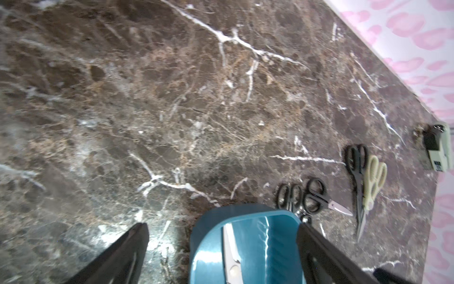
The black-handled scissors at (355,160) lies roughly forty-one centimetres from the fingertips.
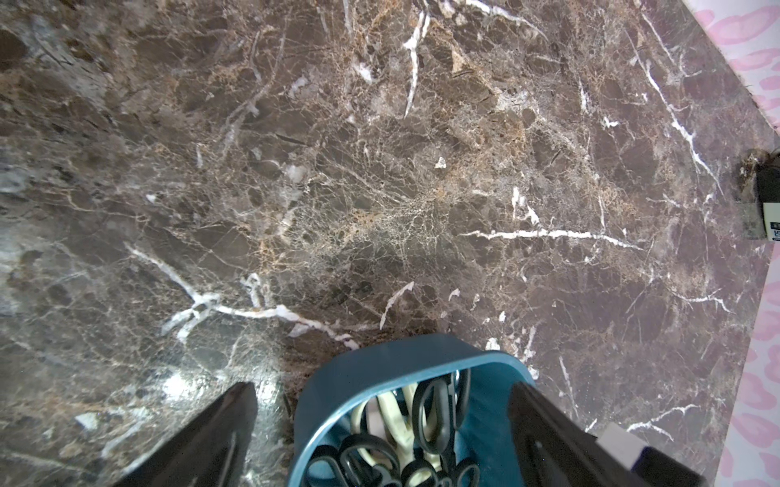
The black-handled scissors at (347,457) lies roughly eleven centimetres from the fingertips.
